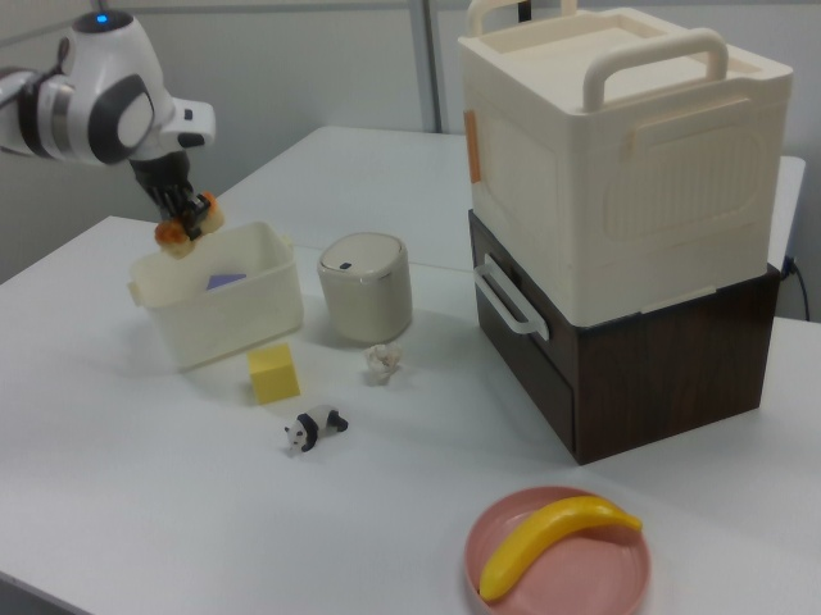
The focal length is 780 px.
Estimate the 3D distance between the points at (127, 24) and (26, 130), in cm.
16.6
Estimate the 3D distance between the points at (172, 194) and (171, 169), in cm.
5.5
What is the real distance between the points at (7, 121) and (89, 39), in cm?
13.1
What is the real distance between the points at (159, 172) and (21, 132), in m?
0.189
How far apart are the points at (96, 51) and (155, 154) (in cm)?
16.1
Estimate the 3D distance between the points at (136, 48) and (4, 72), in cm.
15.3
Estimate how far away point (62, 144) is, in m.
0.881
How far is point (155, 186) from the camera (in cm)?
105.8
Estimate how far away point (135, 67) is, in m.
0.914
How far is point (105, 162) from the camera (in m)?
0.902
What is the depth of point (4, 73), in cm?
89.7
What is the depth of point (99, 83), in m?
0.873
